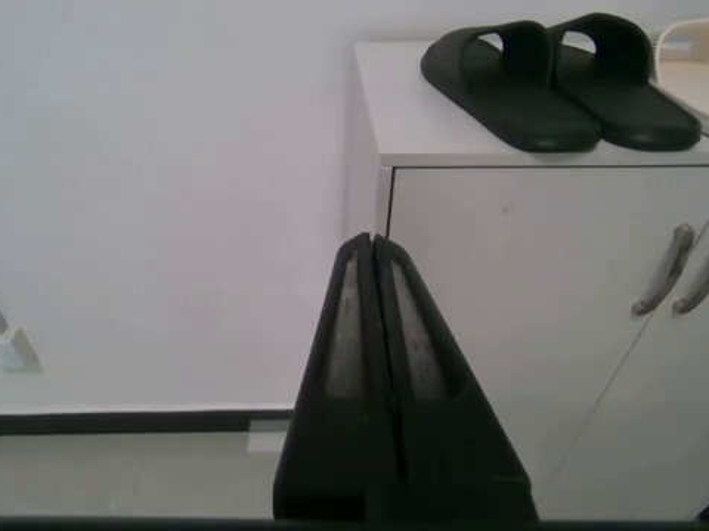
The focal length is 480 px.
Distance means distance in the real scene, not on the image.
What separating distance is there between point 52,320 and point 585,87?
0.743 m

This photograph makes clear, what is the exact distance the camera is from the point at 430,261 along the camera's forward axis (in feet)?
1.110

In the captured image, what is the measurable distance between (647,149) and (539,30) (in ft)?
0.395

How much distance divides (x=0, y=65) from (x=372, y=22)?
0.390 m

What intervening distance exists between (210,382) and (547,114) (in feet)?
2.276

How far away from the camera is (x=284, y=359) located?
0.789 metres

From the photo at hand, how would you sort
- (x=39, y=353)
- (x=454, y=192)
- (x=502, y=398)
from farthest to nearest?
1. (x=39, y=353)
2. (x=502, y=398)
3. (x=454, y=192)

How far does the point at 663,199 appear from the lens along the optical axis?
331mm

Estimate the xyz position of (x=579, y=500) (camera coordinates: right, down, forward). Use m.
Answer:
(0.303, 0.318, 0.642)

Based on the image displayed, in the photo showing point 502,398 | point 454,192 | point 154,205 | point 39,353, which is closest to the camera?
point 454,192

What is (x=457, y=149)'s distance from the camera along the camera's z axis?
0.292 m

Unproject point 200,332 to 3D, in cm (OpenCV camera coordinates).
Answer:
(-24.3, 10.6, 73.3)

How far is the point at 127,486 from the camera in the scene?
806 millimetres

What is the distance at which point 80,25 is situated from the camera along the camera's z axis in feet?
1.512

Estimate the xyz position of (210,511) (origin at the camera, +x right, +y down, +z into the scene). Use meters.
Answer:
(-0.236, 0.403, 0.756)

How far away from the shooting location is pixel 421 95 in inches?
14.26

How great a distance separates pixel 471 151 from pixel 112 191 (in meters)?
0.463

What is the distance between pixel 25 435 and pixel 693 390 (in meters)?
1.042

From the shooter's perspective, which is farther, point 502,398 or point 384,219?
point 502,398

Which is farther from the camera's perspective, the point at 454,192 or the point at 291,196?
the point at 291,196

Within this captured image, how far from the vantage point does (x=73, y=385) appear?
788 millimetres

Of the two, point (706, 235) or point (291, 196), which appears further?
point (291, 196)

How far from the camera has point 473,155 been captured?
0.291 metres
